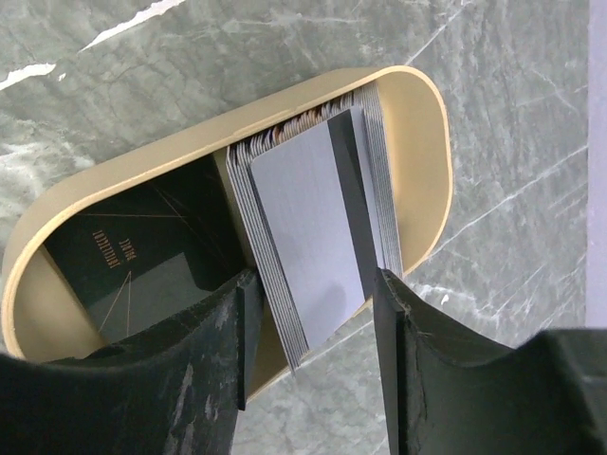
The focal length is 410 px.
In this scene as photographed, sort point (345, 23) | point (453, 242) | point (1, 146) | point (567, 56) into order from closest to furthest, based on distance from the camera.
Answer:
point (1, 146), point (345, 23), point (453, 242), point (567, 56)

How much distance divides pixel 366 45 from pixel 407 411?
0.607 ft

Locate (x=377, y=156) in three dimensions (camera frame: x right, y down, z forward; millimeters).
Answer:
(31, -30, 171)

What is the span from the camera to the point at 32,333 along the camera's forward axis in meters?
0.14

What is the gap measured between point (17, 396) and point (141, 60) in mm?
140

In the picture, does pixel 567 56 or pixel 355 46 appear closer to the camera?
pixel 355 46

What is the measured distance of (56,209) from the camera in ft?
0.38

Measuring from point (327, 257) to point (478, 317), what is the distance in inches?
10.28

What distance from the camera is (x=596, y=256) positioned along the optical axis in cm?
49.5

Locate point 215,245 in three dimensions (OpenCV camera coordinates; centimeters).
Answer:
(-3.6, 0.8, 17.4)

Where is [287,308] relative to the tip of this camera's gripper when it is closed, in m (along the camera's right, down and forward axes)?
(-0.011, 0.013, 0.010)

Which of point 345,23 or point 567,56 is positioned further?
point 567,56

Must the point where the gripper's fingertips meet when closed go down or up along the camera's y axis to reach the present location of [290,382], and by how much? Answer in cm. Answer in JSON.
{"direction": "down", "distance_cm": 7.3}

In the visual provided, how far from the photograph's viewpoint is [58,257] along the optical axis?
5.52 inches

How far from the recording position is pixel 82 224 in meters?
0.14

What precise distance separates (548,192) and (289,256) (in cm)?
34.0

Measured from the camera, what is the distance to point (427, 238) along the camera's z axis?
8.61 inches

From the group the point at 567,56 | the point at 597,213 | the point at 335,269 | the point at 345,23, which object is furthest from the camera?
the point at 597,213

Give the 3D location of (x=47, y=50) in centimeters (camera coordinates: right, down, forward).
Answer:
(-8.2, -5.7, 13.7)

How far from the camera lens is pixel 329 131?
0.504 feet

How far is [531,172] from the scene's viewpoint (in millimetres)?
352

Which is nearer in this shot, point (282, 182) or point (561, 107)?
point (282, 182)

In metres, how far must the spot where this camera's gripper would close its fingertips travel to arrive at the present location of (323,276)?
0.02

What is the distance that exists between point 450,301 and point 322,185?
221 millimetres

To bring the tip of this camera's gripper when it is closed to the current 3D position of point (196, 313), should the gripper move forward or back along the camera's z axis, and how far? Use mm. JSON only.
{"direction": "back", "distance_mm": 49}

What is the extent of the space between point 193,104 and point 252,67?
31mm

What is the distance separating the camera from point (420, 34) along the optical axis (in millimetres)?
230
